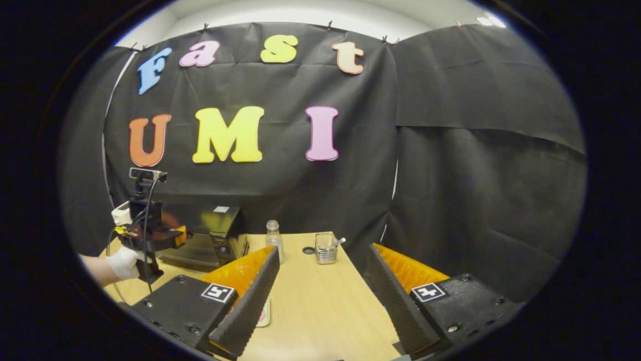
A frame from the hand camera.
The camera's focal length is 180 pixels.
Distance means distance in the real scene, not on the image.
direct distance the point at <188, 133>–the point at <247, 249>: 65.2 cm
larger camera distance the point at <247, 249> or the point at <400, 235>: the point at <400, 235>
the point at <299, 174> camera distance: 81.4 cm
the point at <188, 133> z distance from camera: 62.4 cm
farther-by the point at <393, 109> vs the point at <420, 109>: 14.9 cm
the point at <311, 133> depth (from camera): 79.6 cm
